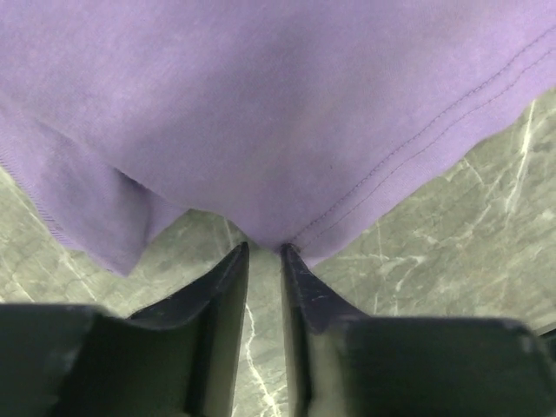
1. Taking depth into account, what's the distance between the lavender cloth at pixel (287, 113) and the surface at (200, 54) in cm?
About 3.1 cm.
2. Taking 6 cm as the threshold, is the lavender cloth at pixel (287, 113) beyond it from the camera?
Yes.
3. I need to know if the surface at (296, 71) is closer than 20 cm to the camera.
Yes.
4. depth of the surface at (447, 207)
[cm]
About 15.3 cm.
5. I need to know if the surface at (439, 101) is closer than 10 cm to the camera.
No.
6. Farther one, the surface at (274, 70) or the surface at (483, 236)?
The surface at (483, 236).
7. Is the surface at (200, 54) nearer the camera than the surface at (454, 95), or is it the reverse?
The surface at (200, 54).
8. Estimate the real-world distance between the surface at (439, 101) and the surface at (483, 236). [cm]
About 7.9 cm.
